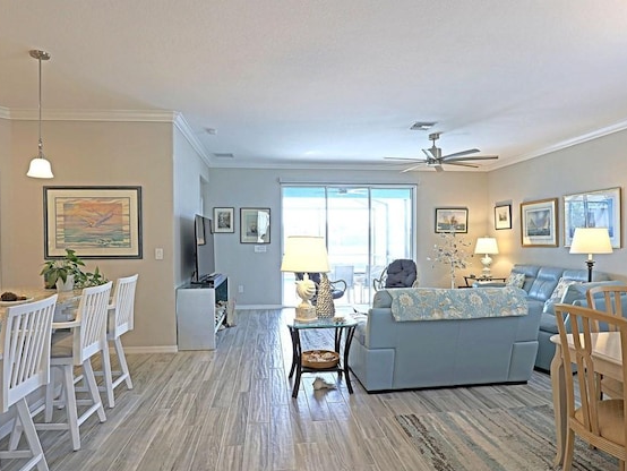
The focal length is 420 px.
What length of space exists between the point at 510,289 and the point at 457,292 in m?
0.51

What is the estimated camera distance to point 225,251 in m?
7.47

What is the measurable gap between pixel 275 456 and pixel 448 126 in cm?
418

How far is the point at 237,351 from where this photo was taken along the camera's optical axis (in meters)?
4.68

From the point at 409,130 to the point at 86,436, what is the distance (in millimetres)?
4579

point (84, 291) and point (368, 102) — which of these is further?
point (368, 102)

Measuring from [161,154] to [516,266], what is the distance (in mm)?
5524

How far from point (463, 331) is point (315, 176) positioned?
485 centimetres

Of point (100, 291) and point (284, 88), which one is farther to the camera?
point (284, 88)

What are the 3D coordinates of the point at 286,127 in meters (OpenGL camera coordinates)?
(-0.33, 1.32, -5.10)

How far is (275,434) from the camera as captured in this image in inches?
106

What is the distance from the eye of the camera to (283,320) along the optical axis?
6.42 m

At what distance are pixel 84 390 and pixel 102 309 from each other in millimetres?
1043

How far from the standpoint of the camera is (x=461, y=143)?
6004 mm

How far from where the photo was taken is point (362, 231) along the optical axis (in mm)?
7843

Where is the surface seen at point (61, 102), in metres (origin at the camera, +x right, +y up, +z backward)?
(-2.50, 1.32, -4.12)

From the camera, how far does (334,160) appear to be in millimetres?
7270

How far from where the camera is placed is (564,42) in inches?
114

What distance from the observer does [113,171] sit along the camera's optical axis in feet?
14.8

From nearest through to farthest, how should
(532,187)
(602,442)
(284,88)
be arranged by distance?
(602,442), (284,88), (532,187)

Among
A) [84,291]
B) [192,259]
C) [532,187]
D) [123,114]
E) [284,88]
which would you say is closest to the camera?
[84,291]

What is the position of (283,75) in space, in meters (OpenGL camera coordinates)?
(-0.25, 1.31, -3.44)

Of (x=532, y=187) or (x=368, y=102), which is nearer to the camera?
(x=368, y=102)
